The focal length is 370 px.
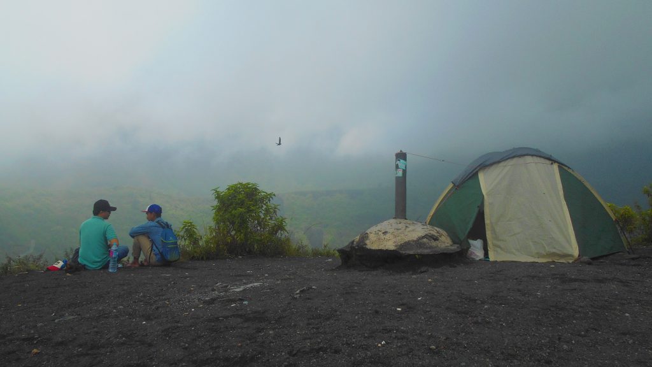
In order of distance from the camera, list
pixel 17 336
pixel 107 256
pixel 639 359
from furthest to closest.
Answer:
1. pixel 107 256
2. pixel 17 336
3. pixel 639 359

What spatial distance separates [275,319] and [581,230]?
6654 mm

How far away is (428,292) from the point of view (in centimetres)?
458

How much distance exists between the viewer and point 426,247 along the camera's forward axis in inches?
264

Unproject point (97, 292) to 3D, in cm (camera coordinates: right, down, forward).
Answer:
(-329, 157, 540)

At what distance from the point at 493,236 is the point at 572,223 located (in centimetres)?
146

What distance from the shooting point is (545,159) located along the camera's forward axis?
8.19 metres

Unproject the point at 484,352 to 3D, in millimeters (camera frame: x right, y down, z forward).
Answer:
(1190, 1262, 2809)

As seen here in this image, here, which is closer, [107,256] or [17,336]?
[17,336]

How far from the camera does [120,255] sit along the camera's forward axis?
7426 millimetres

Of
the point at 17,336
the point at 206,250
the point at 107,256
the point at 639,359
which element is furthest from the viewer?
the point at 206,250

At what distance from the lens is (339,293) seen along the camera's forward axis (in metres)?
4.75

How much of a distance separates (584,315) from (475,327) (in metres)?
1.15

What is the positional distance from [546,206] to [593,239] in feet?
3.71

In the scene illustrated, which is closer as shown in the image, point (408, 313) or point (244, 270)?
point (408, 313)

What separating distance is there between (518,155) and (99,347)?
817cm

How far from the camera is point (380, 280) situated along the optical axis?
18.3 feet

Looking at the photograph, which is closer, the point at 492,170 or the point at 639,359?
the point at 639,359

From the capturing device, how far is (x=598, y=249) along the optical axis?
7500 millimetres

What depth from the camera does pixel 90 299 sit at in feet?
16.5

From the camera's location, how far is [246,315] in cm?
392

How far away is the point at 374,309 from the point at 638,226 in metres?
9.20

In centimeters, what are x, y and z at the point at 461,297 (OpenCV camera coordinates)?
(155, 130, 428)
